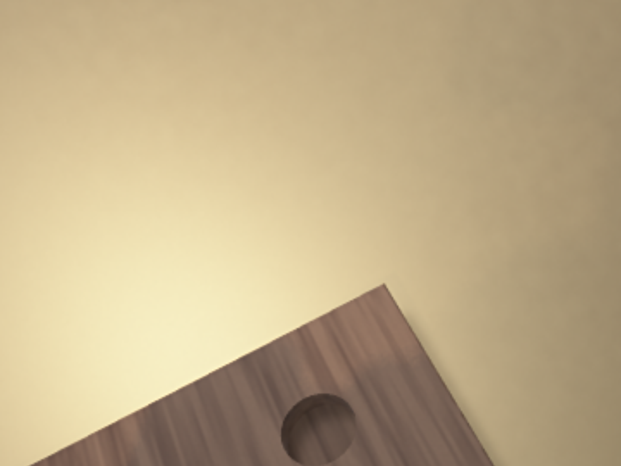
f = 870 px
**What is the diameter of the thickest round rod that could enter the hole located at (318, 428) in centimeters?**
approx. 1.5 cm

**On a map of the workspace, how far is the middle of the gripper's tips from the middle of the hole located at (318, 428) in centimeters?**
approx. 4.9 cm

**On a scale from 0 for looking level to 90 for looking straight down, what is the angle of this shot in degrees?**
approx. 49 degrees

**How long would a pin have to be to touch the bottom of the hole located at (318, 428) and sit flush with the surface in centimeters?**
approx. 0.5 cm

